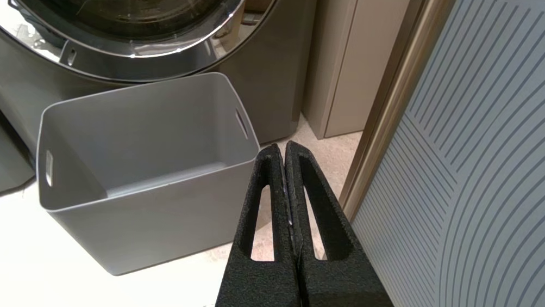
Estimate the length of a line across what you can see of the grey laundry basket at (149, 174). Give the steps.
Actual size ≈ 36.4 cm
Opposite edges: (130, 87), (168, 260)
Apparent size = √((168 − 130)² + (260 − 87)²) = 177 px
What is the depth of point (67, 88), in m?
0.681
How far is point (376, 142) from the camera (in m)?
0.400
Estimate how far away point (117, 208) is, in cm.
55.5
